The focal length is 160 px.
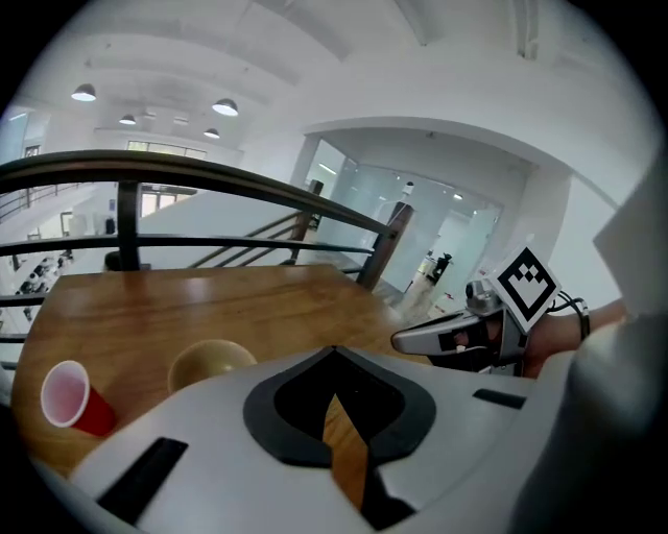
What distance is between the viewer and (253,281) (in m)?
0.44

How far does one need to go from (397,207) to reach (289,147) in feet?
9.66

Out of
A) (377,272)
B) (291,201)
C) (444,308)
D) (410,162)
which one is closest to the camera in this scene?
(291,201)

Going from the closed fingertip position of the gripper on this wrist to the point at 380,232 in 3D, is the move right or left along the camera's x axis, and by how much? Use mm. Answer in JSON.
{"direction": "right", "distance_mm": 366}

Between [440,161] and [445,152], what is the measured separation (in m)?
0.19

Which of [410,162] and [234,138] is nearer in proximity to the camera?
[410,162]

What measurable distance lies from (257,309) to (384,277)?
11.175 feet

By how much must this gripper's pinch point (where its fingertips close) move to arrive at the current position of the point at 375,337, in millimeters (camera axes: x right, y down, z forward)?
(112, 138, 300)

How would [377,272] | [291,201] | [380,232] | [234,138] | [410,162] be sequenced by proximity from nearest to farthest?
[291,201], [380,232], [377,272], [410,162], [234,138]

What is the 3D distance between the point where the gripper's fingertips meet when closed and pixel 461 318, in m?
0.15

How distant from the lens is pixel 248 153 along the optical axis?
13.729 ft

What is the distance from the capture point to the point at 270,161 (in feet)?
10.88

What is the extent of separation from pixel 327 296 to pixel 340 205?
18.95 inches

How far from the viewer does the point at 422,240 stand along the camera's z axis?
2.92 meters

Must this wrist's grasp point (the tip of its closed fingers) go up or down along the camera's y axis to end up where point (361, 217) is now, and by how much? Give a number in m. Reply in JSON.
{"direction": "up", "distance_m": 0.363}

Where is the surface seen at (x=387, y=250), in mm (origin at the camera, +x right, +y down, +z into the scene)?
(534, -172, 1459)

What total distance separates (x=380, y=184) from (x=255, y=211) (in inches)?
116.01

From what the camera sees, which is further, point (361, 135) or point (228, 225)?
point (361, 135)

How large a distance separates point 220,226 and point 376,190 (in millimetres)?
3336

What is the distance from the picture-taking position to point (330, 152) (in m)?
3.33

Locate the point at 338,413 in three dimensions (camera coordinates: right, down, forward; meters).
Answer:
(0.011, 0.236, 0.203)

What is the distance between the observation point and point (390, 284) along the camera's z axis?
3.38 metres

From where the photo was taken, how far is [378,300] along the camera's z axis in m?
0.62

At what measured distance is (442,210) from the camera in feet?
8.60

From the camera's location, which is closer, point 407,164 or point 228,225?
point 228,225

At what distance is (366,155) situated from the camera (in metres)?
3.44

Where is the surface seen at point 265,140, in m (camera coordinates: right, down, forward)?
(-1.834, -3.563, 3.461)
